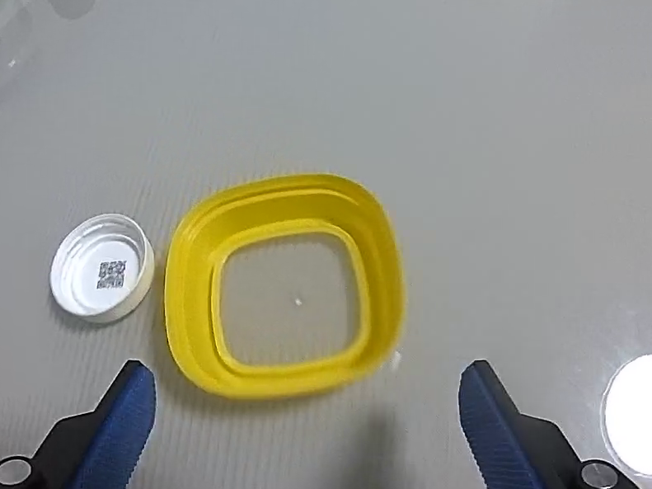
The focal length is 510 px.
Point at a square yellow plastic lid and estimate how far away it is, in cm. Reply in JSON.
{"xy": [232, 219], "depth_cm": 17.0}
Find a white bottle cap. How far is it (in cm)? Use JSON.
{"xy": [100, 275], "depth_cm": 17.9}
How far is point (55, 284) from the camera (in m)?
0.169
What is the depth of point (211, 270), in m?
0.169
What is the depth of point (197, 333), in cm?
15.6
